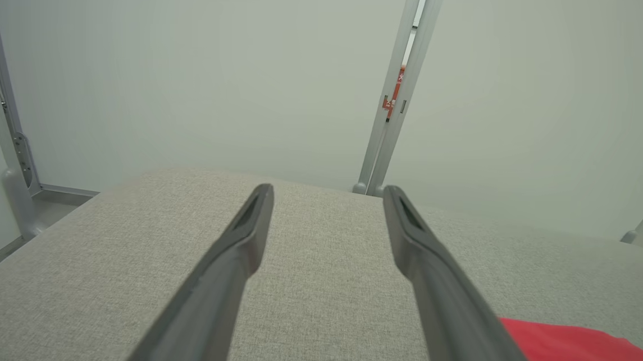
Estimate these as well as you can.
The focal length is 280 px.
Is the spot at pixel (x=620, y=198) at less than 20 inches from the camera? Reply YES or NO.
NO
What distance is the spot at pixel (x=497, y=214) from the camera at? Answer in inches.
34.8 inches
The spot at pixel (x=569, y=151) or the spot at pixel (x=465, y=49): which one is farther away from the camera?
The spot at pixel (x=569, y=151)
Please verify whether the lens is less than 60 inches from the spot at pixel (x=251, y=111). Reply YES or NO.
YES
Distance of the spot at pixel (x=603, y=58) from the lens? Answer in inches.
26.7 inches
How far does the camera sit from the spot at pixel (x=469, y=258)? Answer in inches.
14.8 inches
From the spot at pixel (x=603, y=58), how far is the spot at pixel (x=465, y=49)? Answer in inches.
14.8 inches
